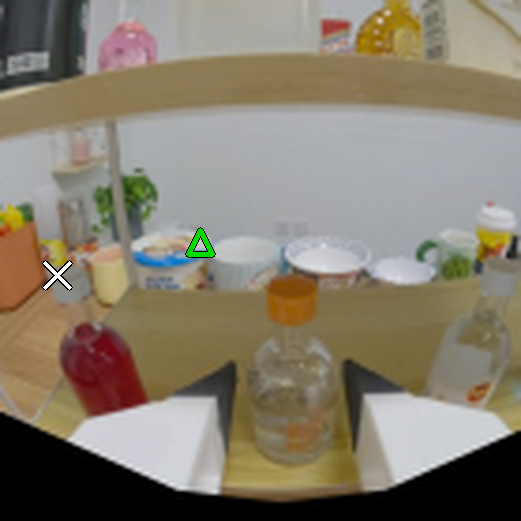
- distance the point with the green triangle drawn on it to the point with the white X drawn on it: 44.9 cm
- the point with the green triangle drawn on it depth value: 56.8 cm
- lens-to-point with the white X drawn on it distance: 12.1 cm
